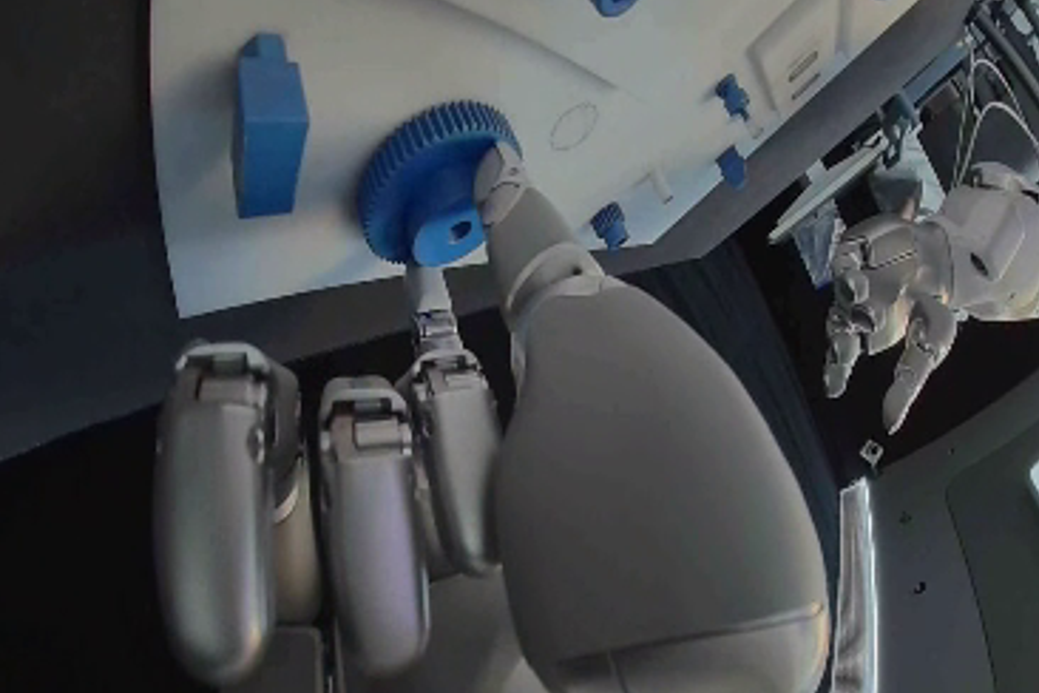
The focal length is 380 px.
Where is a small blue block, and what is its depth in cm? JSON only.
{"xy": [271, 112], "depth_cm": 5.2}
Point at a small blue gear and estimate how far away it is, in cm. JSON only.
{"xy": [418, 205], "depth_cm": 11.1}
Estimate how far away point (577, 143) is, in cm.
16.1
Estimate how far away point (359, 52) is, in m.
0.075
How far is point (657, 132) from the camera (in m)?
0.189
